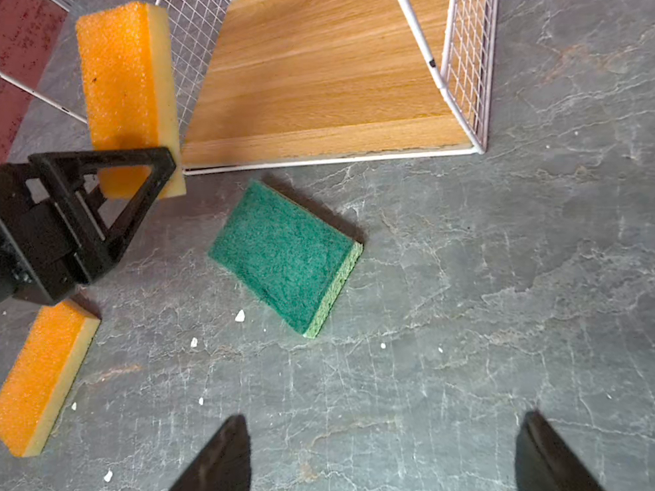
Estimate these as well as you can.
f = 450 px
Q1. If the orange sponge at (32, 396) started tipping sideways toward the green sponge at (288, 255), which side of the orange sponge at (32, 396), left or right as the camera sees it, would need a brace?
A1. Right

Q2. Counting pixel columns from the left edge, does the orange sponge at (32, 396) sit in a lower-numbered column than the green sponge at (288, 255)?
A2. Yes

